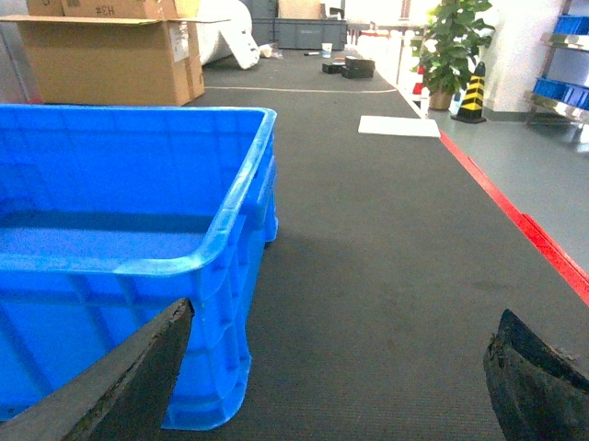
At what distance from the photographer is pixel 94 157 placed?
0.50 m

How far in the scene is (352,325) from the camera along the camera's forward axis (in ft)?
1.26

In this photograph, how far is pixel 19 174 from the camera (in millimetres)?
520

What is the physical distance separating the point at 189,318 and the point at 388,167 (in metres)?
0.73

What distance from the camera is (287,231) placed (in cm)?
53.6

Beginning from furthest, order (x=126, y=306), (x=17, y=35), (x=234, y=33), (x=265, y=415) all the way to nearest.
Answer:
(x=234, y=33)
(x=17, y=35)
(x=265, y=415)
(x=126, y=306)

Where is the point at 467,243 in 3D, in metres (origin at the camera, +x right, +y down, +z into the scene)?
(0.237, 0.022, 0.526)

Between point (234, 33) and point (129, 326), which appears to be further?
point (234, 33)

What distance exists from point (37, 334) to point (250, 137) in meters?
0.32

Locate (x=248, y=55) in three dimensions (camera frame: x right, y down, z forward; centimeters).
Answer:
(-27.4, -90.4, 191.7)

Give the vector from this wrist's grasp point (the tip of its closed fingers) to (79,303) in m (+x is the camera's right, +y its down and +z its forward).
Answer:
(-0.133, 0.020, 0.104)

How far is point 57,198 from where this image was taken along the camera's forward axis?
539 mm

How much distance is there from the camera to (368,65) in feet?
5.64

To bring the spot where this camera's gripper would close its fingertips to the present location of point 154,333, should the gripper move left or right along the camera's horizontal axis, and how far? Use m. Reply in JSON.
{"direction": "left", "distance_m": 0.043}

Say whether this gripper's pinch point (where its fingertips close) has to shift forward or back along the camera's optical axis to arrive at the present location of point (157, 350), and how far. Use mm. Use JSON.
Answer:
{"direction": "back", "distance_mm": 20}

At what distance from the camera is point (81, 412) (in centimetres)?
6.5

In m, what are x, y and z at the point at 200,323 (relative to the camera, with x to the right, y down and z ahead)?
(-0.062, 0.059, 0.226)

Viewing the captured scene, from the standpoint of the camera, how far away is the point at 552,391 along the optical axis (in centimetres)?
7.4

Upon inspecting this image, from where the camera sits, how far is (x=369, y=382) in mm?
325

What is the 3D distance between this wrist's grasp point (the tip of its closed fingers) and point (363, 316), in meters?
0.31

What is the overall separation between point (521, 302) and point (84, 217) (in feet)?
1.94

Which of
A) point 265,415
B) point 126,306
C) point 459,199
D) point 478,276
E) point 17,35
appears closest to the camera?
point 126,306

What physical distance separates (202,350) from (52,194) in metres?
0.44

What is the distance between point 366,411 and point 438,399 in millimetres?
64

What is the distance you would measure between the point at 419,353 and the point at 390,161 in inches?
21.04

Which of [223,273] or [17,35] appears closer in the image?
[223,273]

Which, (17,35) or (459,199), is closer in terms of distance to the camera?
(459,199)
